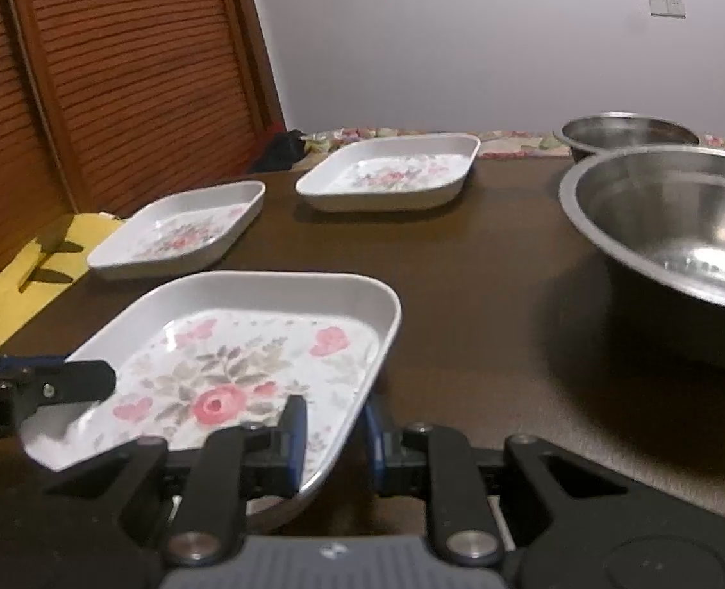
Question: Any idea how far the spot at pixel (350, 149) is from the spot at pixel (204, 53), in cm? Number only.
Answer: 90

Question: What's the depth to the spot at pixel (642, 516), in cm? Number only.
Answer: 6

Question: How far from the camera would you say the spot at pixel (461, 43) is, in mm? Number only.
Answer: 1820

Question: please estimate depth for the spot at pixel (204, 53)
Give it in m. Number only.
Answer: 1.09

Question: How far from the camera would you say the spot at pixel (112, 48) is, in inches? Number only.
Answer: 32

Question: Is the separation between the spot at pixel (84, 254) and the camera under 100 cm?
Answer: Yes

